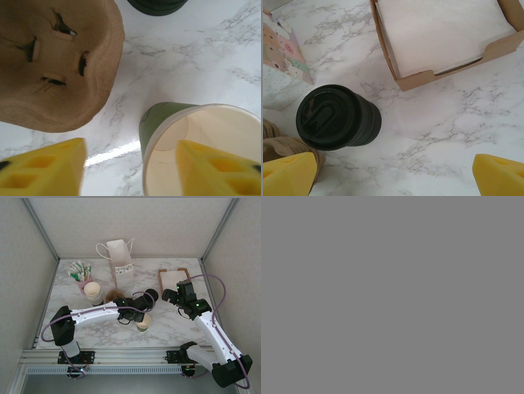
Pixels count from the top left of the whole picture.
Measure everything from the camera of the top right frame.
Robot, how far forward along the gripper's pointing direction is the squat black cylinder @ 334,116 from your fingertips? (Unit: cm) 10.3 centimeters.
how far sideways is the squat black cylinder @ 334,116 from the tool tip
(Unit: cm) Left 7.5 centimeters.
